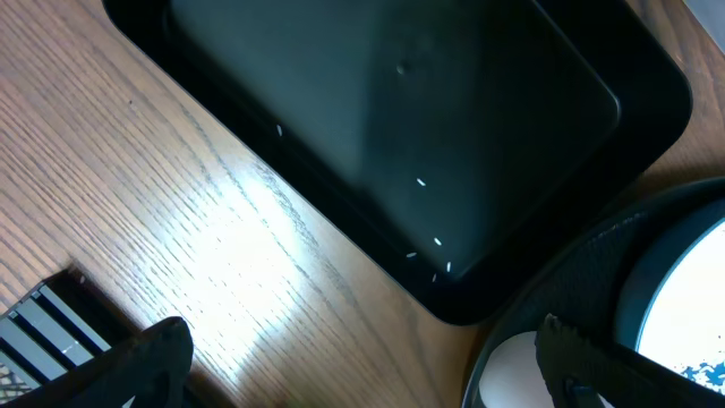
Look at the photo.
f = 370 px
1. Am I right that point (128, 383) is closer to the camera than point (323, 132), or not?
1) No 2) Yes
2) Yes
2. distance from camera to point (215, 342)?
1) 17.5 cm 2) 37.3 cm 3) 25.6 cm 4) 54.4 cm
3) 25.6 cm
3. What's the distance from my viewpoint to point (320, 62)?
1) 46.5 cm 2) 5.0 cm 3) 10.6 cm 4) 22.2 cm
4) 22.2 cm
